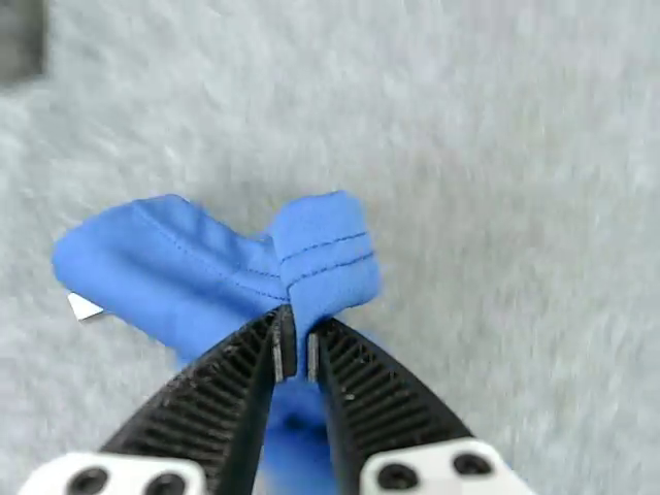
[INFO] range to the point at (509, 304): 27.7 cm
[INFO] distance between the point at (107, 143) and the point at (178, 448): 19.8 cm
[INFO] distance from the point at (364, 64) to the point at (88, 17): 14.2 cm
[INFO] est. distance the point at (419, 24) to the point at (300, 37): 6.7 cm
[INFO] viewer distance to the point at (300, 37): 25.2 cm
